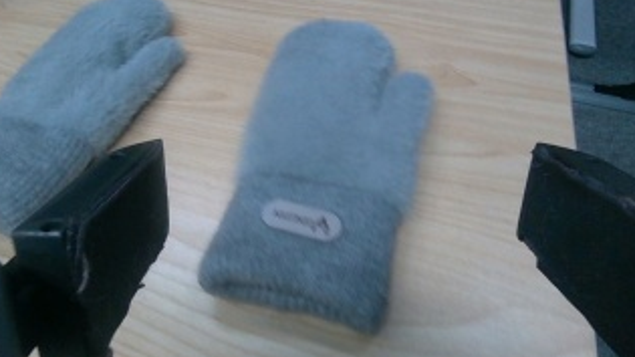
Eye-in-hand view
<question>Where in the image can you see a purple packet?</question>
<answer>I can't see the purple packet here.</answer>
<question>Give the pixel coordinates of the labelled mitten.</question>
<answer>325,166</answer>
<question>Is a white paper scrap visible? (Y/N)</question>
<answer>N</answer>
<question>Find the small oval label. Give the pixel, then the depth in m.</question>
<answer>301,222, 0.200 m</answer>
